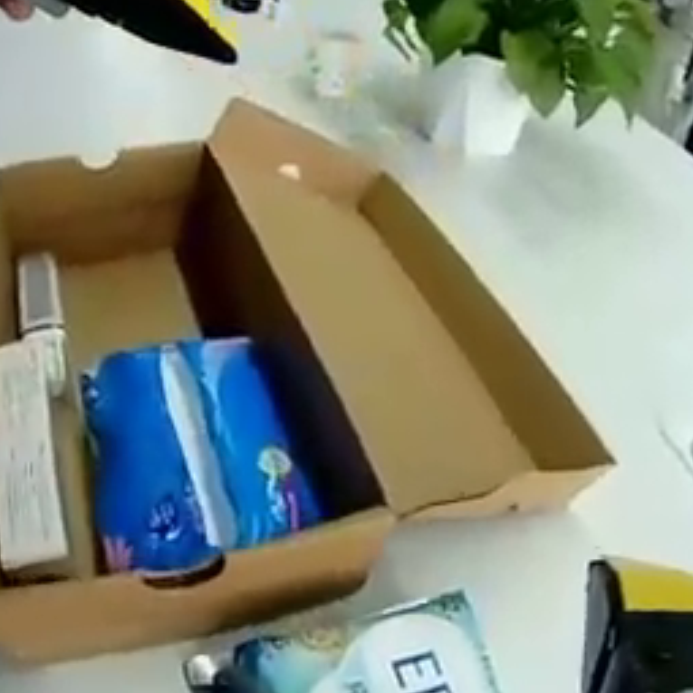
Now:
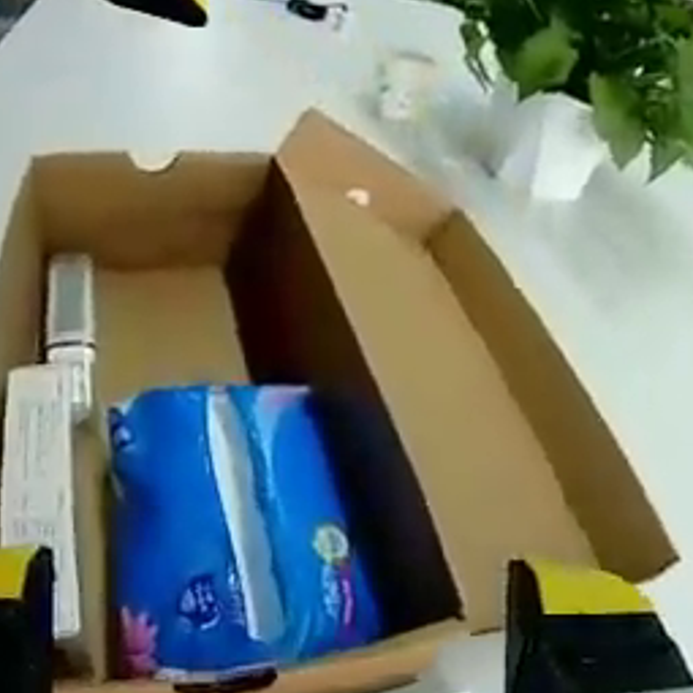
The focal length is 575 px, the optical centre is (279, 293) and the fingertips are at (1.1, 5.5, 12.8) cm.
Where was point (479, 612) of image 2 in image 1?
[401, 499]
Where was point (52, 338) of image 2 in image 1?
[26, 324]
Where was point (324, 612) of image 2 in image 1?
[272, 519]
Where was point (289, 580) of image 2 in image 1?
[239, 494]
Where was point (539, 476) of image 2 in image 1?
[475, 398]
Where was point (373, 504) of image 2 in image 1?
[308, 426]
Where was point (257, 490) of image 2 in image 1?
[209, 425]
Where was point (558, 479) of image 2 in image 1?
[494, 400]
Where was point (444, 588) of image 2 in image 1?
[368, 482]
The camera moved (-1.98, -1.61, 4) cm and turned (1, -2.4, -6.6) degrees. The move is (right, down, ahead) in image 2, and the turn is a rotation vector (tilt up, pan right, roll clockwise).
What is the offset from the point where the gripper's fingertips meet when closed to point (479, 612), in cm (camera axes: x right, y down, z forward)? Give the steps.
Same point in image 1: (401, 499)
Lens distortion: too large to triangulate
Estimated depth ≈ 15.3 cm
Right of the camera ≈ 6.3 cm
Down from the camera ≈ 10.1 cm
From the fingertips = (right, down, depth) − fingertips = (6.3, 10.1, 15.3) − (1.1, 5.5, 12.8) = (5.2, 4.6, 2.5) cm
Is that point where the fingertips would close? no
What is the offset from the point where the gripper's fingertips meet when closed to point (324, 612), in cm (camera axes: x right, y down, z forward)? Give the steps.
Same point in image 1: (272, 519)
Lens distortion: too large to triangulate
Estimated depth ≈ 17.6 cm
Right of the camera ≈ 1.5 cm
Down from the camera ≈ 11.0 cm
From the fingertips = (right, down, depth) − fingertips = (1.5, 11.0, 17.6) − (1.1, 5.5, 12.8) = (0.4, 5.5, 4.8) cm
Is that point where the fingertips would close? no
